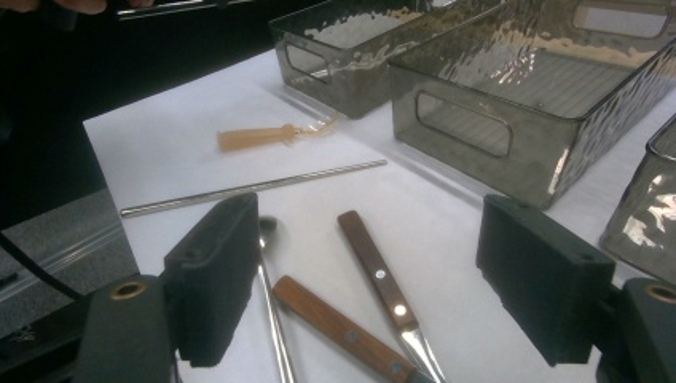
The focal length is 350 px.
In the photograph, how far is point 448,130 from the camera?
1.069 feet

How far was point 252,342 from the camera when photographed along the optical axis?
20.5 centimetres

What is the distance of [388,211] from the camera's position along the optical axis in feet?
0.88

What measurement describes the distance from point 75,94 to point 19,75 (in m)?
0.13

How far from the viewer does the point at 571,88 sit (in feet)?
1.16

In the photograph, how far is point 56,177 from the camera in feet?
3.97

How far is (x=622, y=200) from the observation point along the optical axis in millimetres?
194

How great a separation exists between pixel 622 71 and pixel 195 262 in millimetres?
469

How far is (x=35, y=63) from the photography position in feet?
3.30

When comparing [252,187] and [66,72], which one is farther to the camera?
[66,72]

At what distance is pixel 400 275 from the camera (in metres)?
0.23

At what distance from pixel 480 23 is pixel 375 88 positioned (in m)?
0.12

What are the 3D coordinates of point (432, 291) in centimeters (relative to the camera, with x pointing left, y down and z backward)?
(-5.9, 6.1, -21.3)

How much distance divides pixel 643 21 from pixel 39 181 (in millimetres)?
1590

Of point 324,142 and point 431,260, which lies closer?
point 431,260

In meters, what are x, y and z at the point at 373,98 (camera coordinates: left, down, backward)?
(-0.039, -0.099, -0.369)

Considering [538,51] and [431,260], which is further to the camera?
[538,51]
